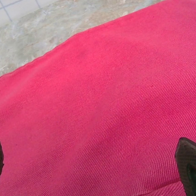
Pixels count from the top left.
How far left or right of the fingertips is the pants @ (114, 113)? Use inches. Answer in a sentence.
The side offset from the fingertips to the pants @ (114, 113) works out to 1.0 inches to the right.

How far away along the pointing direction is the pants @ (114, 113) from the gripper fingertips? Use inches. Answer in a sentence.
Along the tool axis, the pants @ (114, 113) sit beyond the tool tip by 3.1 inches.

